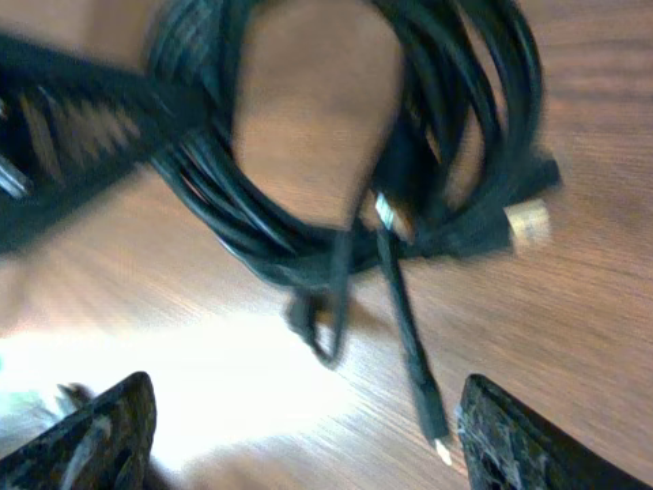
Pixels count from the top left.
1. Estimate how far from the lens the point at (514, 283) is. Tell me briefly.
From the viewpoint of this photo, the point at (514, 283) is 204 mm away.
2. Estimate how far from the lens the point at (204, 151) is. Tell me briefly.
From the viewpoint of this photo, the point at (204, 151) is 150 mm away.
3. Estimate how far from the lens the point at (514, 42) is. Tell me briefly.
From the viewpoint of this photo, the point at (514, 42) is 136 mm away.
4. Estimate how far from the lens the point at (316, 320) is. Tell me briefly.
From the viewpoint of this photo, the point at (316, 320) is 274 mm away.
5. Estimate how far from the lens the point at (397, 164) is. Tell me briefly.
From the viewpoint of this photo, the point at (397, 164) is 142 mm away.
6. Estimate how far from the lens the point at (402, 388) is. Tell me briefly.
From the viewpoint of this photo, the point at (402, 388) is 231 mm away.
